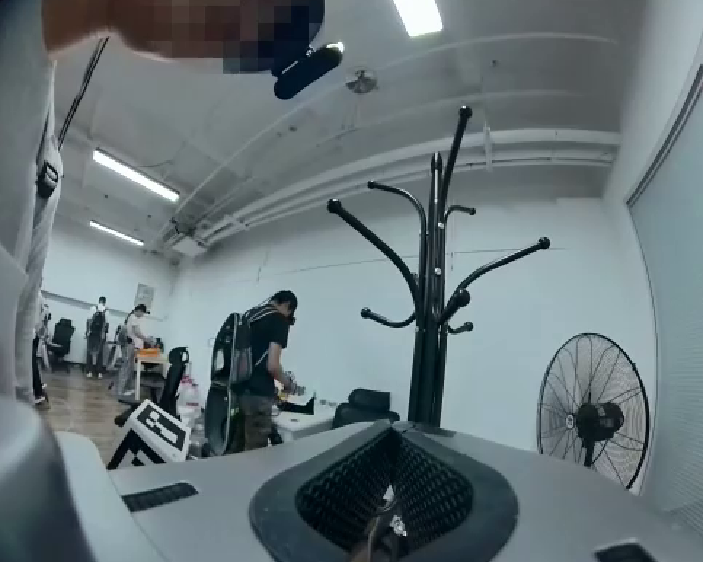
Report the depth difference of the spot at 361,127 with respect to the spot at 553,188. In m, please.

Around 0.54 m.

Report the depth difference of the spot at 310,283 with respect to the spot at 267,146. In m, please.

Around -0.38 m.

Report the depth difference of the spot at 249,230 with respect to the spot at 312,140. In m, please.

Around 1.04 m.

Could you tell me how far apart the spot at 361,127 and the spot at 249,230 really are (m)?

Around 2.38 m.

